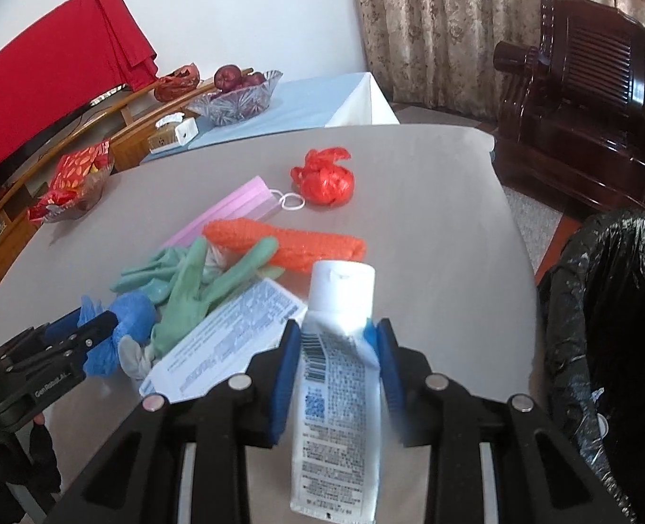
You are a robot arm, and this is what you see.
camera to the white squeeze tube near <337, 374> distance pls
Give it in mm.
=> Approximately 101mm.
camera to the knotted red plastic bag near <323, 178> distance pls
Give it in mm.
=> 285mm or so.
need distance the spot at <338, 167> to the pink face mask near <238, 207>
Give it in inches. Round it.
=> That's roughly 5in.
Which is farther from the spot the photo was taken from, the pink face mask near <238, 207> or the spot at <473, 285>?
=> I think the pink face mask near <238, 207>.
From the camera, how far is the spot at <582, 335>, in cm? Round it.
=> Estimated at 12cm.
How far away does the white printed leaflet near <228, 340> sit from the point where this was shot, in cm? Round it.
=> Close to 18cm.
